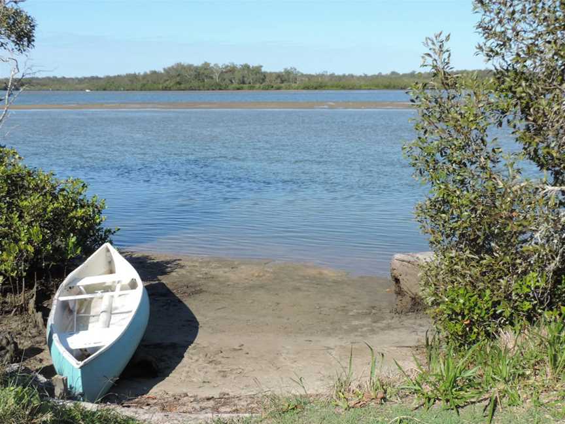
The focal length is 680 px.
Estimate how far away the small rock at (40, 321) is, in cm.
985.2
